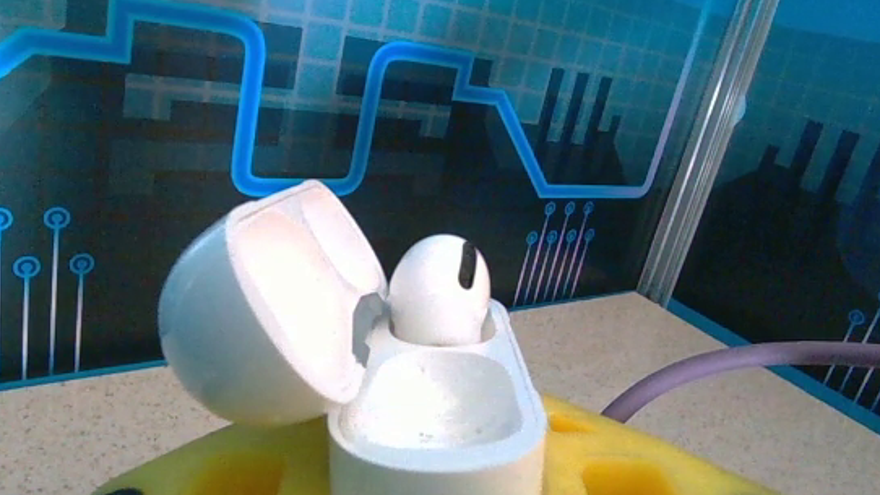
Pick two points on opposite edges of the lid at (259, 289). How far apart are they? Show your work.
Physical span ~ 2.0 cm
Endpoints: (219, 221), (330, 406)
Span in the image = sqrt((330 - 219)**2 + (406 - 221)**2) = 216 px
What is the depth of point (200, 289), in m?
0.05
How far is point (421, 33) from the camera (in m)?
0.59
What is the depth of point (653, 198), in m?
0.91
